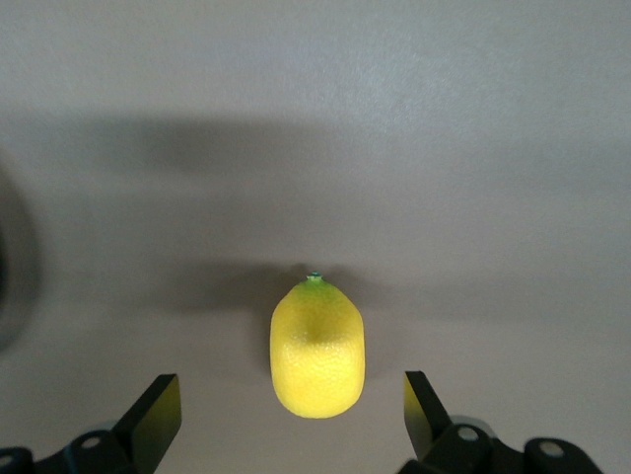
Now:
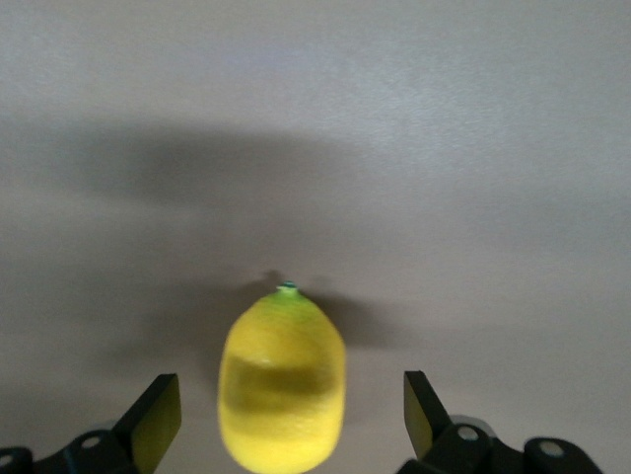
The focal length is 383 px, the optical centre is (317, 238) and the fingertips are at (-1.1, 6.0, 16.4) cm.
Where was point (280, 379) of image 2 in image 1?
[317, 346]
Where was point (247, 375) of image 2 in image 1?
[292, 346]
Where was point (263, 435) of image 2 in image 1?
[306, 393]
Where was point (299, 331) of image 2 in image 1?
[327, 309]
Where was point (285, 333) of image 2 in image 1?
[317, 311]
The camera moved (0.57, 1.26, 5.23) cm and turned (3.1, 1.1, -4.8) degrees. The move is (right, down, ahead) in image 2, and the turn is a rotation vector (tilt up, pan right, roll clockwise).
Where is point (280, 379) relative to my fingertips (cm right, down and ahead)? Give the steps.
Match in image 1: (317, 346)
Lens distortion: small
Without the rotation = (317, 346) rotated by (-3.1, -1.1, 4.8) degrees = (300, 368)
Shift in x = 300 − 280 = 20 px
Pixels from centre = 300 − 317 = -17 px
Depth = (focal length × move right − pixels from centre × move ahead) / shift = (383 × 0.57 − (-17) × 5.23) / 20 = (218.31 − (-88.91)) / 20 = 307.22 / 20 = 15.4 cm
Right of the camera = (x − centre x) × depth / focal length = (280 − 317) × 15.4 / 383 = -1.5 cm
Down from the camera = (y − centre y) × depth / focal length = (379 − 238) × 15.4 / 383 = 5.7 cm
From the fingertips = (right, down, depth) − fingertips = (-1.5, 5.7, 15.4) − (-1.1, 6.0, 16.4) = (-0.4, -0.3, -1.0) cm
Between the fingers? yes
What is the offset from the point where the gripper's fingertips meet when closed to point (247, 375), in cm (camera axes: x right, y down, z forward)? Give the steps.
Match in image 1: (292, 346)
Lens distortion: small
Without the rotation = (292, 346) rotated by (-3.1, -1.1, 4.8) degrees = (274, 366)
Shift in x = 274 − 247 = 27 px
Pixels from centre = 274 − 317 = -43 px
Depth = (focal length × move right − pixels from centre × move ahead) / shift = (383 × 0.57 − (-43) × 5.23) / 27 = (218.31 − (-224.89)) / 27 = 443.2 / 27 = 16.4 cm
Right of the camera = (x − centre x) × depth / focal length = (247 − 317) × 16.4 / 383 = -3.0 cm
Down from the camera = (y − centre y) × depth / focal length = (375 − 238) × 16.4 / 383 = 5.9 cm
From the fingertips = (right, down, depth) − fingertips = (-3.0, 5.9, 16.4) − (-1.1, 6.0, 16.4) = (-1.9, -0.1, 0.0) cm
Between the fingers? yes
